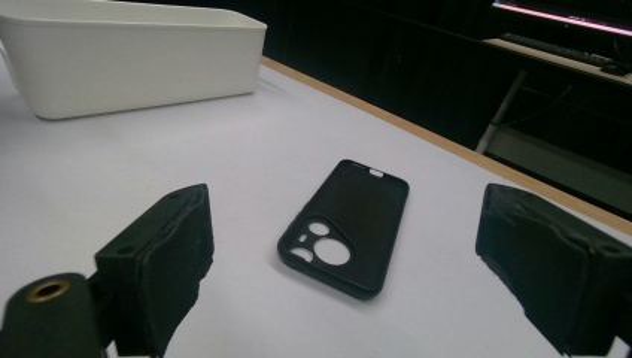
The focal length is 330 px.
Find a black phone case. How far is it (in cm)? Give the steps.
Pixel: (356, 205)
Edges: (305, 204), (392, 244)
Apparent size = sqrt((392 - 305)**2 + (244 - 204)**2) = 96 px
Actual size ~ 7.9 cm
Depth = focal length * actual size / apparent size = 330 * 7.9 / 96 = 27.2 cm
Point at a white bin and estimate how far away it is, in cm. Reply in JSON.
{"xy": [103, 55], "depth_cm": 31.1}
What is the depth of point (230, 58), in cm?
41.3
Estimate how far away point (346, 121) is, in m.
0.466
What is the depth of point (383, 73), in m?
1.576
